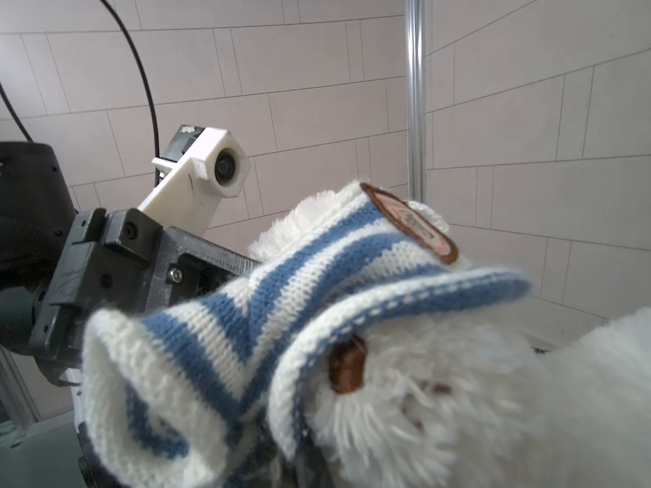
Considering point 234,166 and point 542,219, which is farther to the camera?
point 542,219

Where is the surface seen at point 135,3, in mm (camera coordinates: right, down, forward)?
(-364, -430, 548)

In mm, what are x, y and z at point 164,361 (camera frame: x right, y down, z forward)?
(-39, 26, 64)

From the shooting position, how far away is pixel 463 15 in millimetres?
702

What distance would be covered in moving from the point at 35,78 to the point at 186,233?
63.1 centimetres

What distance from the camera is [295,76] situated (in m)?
0.707

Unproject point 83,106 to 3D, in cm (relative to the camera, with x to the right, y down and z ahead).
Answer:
(-46.1, -24.6, 51.9)

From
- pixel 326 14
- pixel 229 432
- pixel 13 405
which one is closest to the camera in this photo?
pixel 229 432

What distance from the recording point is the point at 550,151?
2.013 ft

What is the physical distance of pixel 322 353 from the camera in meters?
0.072

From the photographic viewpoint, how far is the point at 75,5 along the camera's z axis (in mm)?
502

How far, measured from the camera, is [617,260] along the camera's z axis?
561 mm

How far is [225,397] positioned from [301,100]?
739 mm

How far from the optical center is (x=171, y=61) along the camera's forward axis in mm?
586

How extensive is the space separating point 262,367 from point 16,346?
0.197 metres

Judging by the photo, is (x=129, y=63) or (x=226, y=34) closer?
(x=129, y=63)

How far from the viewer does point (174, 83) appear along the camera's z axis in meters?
0.591

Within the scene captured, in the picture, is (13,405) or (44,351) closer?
(44,351)

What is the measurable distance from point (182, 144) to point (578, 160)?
0.654 metres

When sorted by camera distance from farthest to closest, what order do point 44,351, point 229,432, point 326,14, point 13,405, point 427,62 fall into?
point 427,62
point 326,14
point 13,405
point 44,351
point 229,432

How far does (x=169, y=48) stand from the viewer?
1.907ft

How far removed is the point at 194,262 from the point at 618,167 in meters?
0.664

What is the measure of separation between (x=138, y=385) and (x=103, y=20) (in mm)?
728
